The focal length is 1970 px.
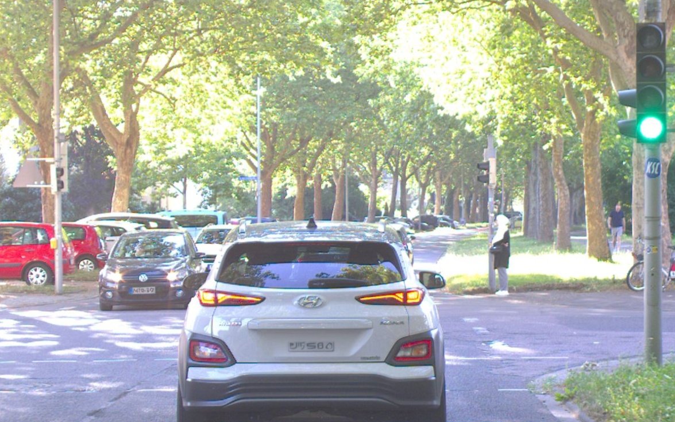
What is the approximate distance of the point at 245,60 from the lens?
57408 millimetres

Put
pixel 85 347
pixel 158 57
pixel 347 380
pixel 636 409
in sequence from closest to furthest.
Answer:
pixel 347 380
pixel 636 409
pixel 85 347
pixel 158 57

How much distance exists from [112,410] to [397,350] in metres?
4.48

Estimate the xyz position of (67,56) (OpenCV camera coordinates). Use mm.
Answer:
(-6894, -3931, 50375)

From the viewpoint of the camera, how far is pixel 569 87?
62.1 meters

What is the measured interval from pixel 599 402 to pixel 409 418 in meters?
3.81

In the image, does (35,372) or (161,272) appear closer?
(35,372)

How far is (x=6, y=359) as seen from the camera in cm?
2261

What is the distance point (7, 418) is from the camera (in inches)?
621

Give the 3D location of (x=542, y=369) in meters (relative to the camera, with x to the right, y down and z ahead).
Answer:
(2.14, 1.65, 20.58)

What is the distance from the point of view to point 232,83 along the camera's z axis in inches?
2613

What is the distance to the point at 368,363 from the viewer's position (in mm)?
12434

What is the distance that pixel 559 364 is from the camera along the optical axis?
70.4 feet

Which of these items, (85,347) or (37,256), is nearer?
(85,347)

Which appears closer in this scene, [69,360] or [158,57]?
[69,360]

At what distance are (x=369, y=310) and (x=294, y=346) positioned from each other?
527 mm

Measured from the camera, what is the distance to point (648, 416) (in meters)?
13.7

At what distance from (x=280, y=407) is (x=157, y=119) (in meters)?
51.2

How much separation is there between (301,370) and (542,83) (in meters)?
51.9

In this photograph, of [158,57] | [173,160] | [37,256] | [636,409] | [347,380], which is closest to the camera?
[347,380]

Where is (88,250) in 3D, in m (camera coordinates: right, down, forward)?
(-5.80, 0.90, 45.78)

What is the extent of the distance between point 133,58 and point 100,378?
3751cm

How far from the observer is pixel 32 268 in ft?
149
